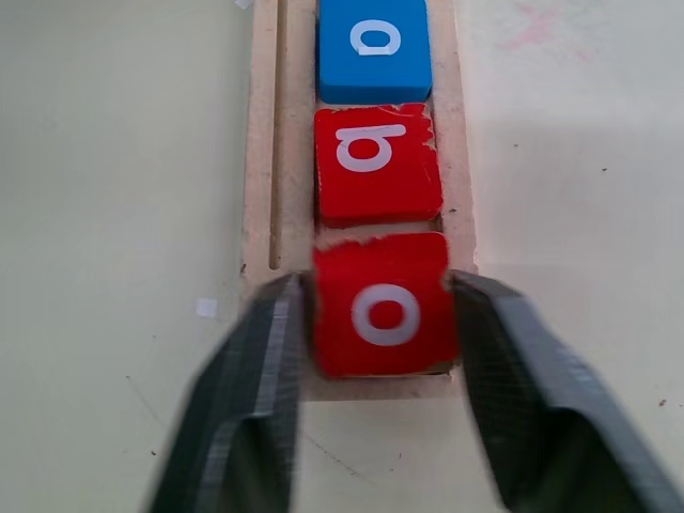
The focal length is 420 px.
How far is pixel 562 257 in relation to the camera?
0.113 metres

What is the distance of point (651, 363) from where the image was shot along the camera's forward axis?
0.106 meters

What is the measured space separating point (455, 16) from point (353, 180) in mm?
72

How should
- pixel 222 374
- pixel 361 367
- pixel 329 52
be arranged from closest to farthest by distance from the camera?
pixel 222 374 < pixel 361 367 < pixel 329 52

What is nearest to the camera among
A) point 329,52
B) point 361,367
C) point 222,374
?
point 222,374

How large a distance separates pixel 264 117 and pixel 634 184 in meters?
0.106

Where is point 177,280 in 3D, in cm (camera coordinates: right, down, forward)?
(-4.2, 0.7, 11.1)

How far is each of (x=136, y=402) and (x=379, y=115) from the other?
0.311ft

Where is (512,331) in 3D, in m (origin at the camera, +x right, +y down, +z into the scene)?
(0.029, 0.012, 0.069)

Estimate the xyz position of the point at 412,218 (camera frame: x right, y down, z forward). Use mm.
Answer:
(19, -9, 106)

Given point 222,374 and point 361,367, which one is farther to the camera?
point 361,367

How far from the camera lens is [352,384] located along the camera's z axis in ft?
0.326

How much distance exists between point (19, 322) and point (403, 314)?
98 mm

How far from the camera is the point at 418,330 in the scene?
8.9 centimetres

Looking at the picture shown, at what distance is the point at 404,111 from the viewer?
0.360ft

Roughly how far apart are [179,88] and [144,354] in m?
0.078

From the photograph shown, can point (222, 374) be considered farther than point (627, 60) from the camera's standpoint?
No

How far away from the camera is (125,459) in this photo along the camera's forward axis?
10.0 cm

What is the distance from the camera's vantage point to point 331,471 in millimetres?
98

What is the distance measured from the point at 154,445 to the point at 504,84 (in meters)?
0.139

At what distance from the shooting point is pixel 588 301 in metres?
0.110

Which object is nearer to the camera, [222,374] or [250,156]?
[222,374]

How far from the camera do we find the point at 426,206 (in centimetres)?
10.3
